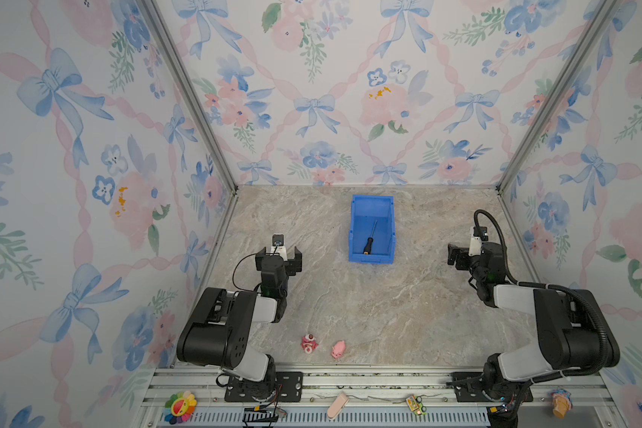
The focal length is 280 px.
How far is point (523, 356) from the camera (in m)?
0.57
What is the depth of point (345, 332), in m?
0.85
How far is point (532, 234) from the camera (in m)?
1.07
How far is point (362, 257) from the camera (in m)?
0.95
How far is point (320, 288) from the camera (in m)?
0.94
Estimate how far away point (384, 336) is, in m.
0.84
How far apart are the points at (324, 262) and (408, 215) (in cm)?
39.1
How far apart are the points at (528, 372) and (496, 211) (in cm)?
70.7
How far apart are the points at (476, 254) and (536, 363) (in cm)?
35.6
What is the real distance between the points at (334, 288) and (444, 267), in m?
0.39
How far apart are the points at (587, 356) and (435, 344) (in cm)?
43.2
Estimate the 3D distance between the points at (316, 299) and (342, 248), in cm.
20.5
